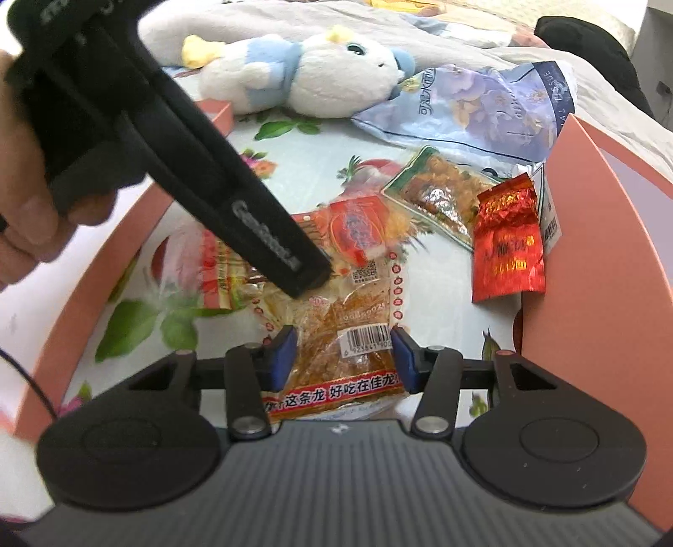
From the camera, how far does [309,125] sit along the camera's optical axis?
0.327 m

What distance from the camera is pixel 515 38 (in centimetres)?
61.5

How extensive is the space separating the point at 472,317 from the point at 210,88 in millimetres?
331

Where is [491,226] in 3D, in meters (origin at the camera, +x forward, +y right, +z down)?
(0.221, 0.116, -0.025)

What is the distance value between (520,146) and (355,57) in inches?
7.88

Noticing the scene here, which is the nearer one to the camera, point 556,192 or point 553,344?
point 553,344

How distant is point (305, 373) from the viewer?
0.439 ft

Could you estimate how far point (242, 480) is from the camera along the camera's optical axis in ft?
0.132

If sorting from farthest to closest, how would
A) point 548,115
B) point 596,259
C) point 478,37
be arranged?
point 478,37
point 548,115
point 596,259

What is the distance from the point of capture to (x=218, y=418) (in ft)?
0.419

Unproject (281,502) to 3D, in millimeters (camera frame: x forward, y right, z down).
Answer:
(37, -9, 37)

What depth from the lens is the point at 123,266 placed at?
0.177m

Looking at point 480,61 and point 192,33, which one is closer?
point 480,61

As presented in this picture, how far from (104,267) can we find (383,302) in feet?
0.567

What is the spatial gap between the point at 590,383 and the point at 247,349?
0.458ft

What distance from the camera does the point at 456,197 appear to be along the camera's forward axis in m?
0.253

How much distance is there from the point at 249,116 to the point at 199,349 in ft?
0.935

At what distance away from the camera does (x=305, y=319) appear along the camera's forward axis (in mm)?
152

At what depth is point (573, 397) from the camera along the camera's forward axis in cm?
5.4

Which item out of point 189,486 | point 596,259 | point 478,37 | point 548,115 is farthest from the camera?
point 478,37

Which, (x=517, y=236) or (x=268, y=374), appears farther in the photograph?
(x=517, y=236)

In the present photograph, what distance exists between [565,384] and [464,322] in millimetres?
134

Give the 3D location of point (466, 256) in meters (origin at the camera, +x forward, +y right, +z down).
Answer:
(0.229, 0.097, -0.002)
